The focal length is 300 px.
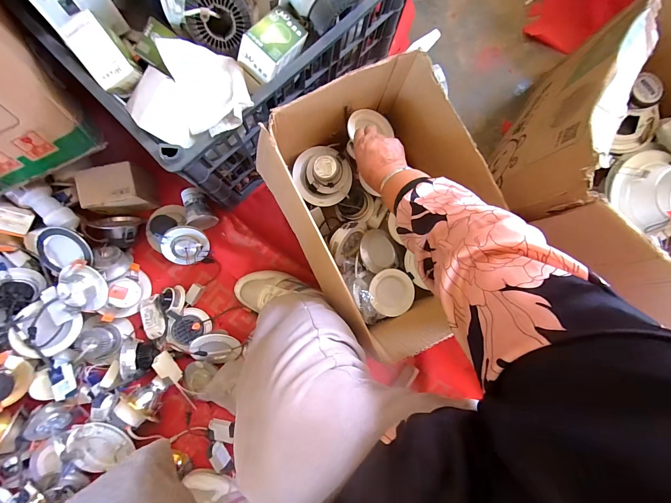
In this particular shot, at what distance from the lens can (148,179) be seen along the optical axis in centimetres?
62.5

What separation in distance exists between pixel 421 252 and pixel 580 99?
320 mm

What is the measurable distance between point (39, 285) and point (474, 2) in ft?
3.821

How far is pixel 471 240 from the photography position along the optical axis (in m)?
0.270

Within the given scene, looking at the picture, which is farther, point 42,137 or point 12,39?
point 42,137

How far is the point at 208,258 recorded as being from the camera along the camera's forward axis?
2.170ft

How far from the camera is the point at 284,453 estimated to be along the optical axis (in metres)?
0.203

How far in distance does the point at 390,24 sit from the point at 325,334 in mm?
572

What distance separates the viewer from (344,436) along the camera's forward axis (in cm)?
21.2

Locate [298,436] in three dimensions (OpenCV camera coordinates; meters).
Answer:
(-0.025, 0.126, 0.206)

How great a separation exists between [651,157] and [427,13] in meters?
0.597

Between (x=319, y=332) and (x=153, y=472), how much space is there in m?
0.253

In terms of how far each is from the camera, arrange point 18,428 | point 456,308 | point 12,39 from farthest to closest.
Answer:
point 18,428 > point 12,39 > point 456,308

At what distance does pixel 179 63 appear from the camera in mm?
384

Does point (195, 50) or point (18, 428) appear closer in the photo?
point (195, 50)

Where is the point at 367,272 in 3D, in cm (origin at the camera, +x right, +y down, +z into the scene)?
(6.6, 4.3, 61.6)

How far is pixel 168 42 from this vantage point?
1.237ft

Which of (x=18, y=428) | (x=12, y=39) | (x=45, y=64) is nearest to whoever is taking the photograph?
(x=12, y=39)

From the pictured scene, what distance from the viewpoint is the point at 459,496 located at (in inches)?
6.00

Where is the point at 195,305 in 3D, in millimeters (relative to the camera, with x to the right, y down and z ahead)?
(-301, 116, 651)

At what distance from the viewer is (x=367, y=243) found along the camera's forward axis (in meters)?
0.632

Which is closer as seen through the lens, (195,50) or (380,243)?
(195,50)

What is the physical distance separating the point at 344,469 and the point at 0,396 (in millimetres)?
635
